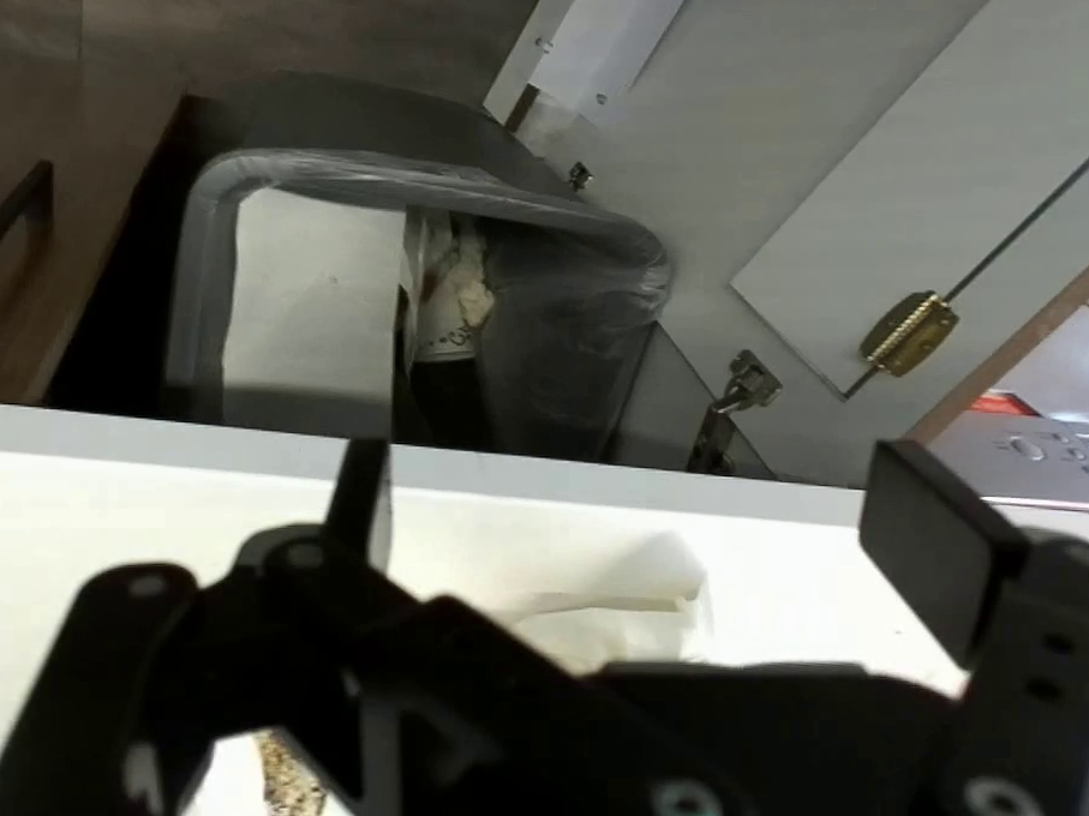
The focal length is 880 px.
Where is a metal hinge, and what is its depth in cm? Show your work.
Location: (920, 319)
Edges: (887, 312), (930, 355)
Size in the image = sqrt((930 - 887)^2 + (355 - 312)^2) = 61 px
True size ≈ 3.6 cm
Depth = focal length * true size / size in the image = 880 * 3.6 / 61 = 51.9 cm
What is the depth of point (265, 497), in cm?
40.7
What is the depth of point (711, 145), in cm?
82.2
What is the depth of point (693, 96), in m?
0.90
